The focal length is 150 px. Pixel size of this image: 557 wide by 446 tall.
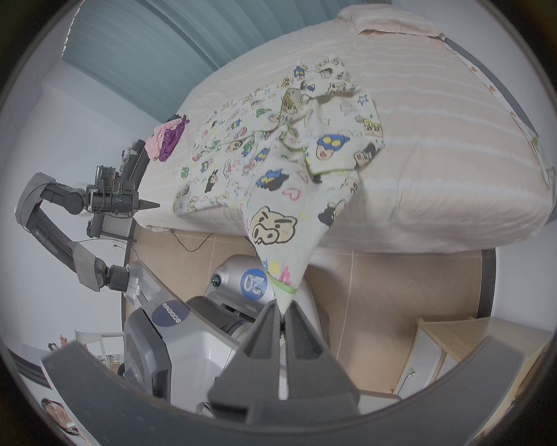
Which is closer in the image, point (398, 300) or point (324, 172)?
point (324, 172)

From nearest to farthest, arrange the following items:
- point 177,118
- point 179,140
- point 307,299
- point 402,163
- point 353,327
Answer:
point 402,163, point 307,299, point 353,327, point 179,140, point 177,118

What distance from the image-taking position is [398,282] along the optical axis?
44.4 cm

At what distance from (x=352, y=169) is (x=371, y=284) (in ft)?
1.600

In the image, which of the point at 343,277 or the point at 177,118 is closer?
the point at 343,277

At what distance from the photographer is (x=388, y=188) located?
0.185 metres

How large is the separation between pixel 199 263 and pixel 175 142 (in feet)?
2.534

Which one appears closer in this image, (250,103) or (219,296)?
(250,103)

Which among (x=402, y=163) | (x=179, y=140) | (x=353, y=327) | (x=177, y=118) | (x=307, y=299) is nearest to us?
(x=402, y=163)

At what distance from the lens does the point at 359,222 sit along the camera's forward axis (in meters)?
0.236

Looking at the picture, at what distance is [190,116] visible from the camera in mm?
713

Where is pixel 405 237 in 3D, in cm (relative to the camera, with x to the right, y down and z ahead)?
(24.3, 2.7, 23.3)

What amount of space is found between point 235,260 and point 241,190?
0.969ft

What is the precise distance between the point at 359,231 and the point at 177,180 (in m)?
0.586

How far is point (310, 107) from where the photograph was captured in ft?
0.865

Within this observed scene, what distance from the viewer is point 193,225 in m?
0.527

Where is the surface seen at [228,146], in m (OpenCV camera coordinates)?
(-0.130, -0.201, 0.356)

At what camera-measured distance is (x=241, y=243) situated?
83.2 cm

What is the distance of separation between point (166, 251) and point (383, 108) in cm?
170.4

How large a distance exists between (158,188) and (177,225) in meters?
0.211

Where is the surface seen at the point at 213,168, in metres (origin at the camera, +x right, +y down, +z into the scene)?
(-0.172, -0.145, 0.370)

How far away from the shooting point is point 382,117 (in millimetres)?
200

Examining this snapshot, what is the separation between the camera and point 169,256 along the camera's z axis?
45.93 inches
